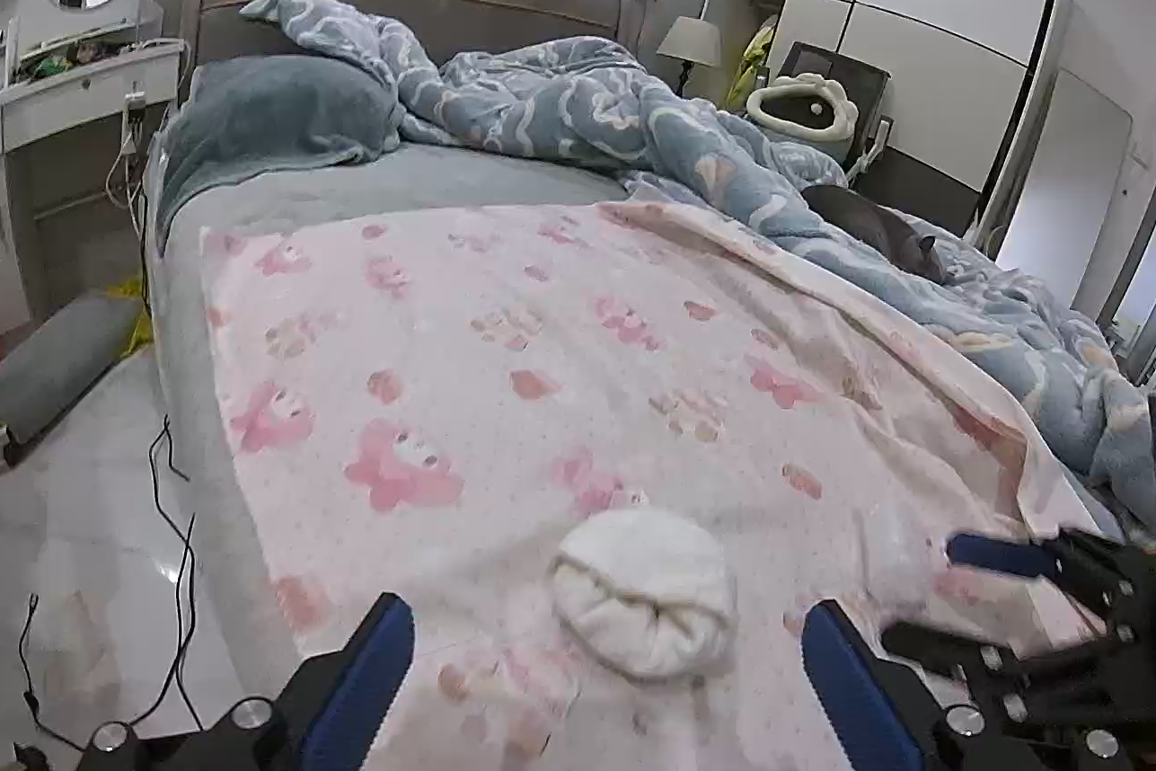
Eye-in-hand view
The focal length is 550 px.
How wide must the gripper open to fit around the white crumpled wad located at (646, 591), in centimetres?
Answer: about 6.7 centimetres
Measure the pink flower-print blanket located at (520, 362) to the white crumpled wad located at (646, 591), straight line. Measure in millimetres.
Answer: about 197 millimetres
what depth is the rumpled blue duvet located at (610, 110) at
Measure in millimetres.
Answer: about 739 millimetres
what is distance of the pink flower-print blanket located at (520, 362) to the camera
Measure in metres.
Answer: about 0.342 metres
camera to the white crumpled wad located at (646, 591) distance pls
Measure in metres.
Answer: about 0.190 metres
